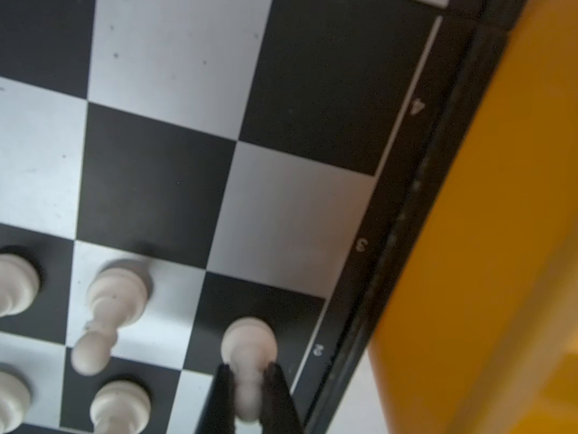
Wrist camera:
Distance from the fingertips to the white pawn at (6, 280): 66 mm.
The lateral offset of the board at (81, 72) from the gripper fingertips is 35 mm to the left.
The approach depth from the fingertips to the board is about 21 mm.
